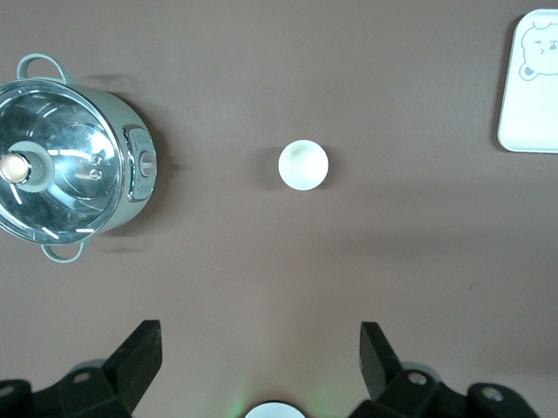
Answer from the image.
extra camera distance point [368, 17] compared to point [131, 350] (millimetres) ... 430
point [105, 123] depth (from camera) (millimetres) ... 475
point [397, 286] z-depth (millimetres) ... 643
estimated depth of point [110, 392] (millimetres) ... 95
range point [105, 123] to point [110, 392] (millimetres) ... 466
viewer distance to point [352, 343] (millimetres) ... 672
Euclidean point [236, 272]–point [352, 343] (millimetres) ... 272
